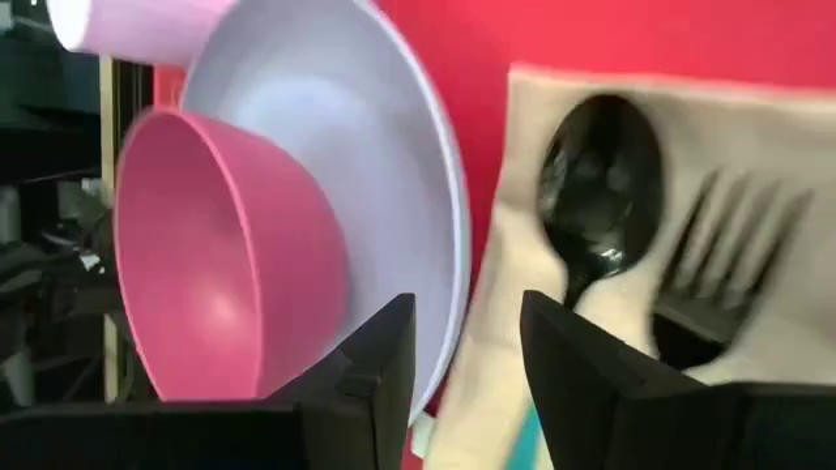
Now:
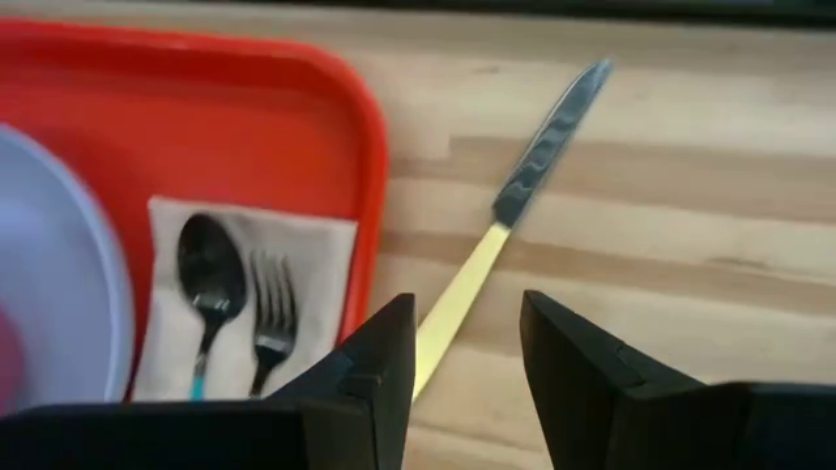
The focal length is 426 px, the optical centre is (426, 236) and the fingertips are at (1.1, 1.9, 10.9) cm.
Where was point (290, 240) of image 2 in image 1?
[783, 150]
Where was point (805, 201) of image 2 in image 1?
out of view
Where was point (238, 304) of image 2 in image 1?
[631, 256]
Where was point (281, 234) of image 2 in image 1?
[761, 136]
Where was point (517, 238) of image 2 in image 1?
out of view
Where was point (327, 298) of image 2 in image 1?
out of view
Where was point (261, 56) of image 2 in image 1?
out of view
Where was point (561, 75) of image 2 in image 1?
out of view
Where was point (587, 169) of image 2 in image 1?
out of view
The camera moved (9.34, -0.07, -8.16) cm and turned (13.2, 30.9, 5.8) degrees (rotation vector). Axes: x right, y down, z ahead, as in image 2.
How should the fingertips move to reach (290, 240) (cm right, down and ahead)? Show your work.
In image 1: (783, 150)
Lens distortion: small
With the camera's turn undone = (783, 150) rotated by (-13.2, -30.9, -5.8) degrees = (487, 242)
Disparity in x = 487 - 290 = 197 px
Pixels from centre = 487 - 426 = 61 px
Depth = (focal length * move right - pixels from centre * move ahead) / disparity = (426 * 9.34 - 61 * (-8.16)) / 197 = (3978.84 - (-497.76)) / 197 = 4476.6 / 197 = 22.7 cm
Right of the camera = (x - centre x) * depth / focal length = (290 - 426) * 22.7 / 426 = -7.2 cm
Down from the camera = (y - centre y) * depth / focal length = (240 - 236) * 22.7 / 426 = 0.2 cm
Offset = (right, down, depth) - fingertips = (-7.2, 0.2, 22.7) - (1.1, 1.9, 10.9) = (-8.3, -1.7, 11.8) cm
If I closed now, would that point be between the fingertips? no
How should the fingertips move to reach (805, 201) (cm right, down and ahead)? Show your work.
In image 1: out of view, so can't triangulate
Depth by eye ~ 20.4 cm
Right of the camera ~ 18.4 cm
Down from the camera ~ -1.7 cm
Offset = (right, down, depth) - fingertips = (18.4, -1.7, 20.4) - (1.1, 1.9, 10.9) = (17.3, -3.6, 9.5) cm
If I closed now, would that point be between the fingertips? no
